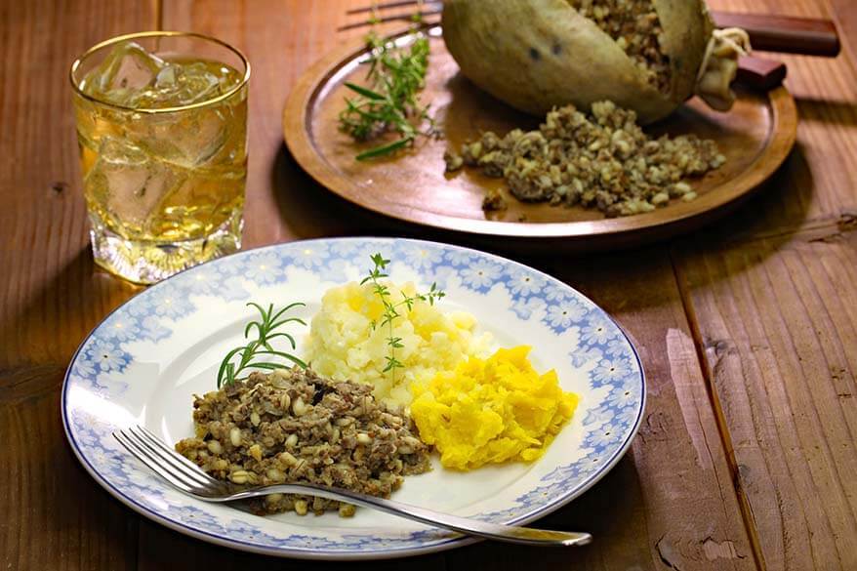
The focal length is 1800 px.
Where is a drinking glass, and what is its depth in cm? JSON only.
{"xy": [162, 150], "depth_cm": 87.0}
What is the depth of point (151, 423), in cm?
77.9
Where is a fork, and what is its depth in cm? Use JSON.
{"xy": [230, 492], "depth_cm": 72.7}
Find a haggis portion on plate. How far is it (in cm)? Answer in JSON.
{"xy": [303, 438], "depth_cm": 73.8}
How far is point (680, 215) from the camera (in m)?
0.93
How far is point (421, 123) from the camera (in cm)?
105.5
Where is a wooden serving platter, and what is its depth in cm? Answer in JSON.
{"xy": [467, 186], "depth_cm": 98.5}
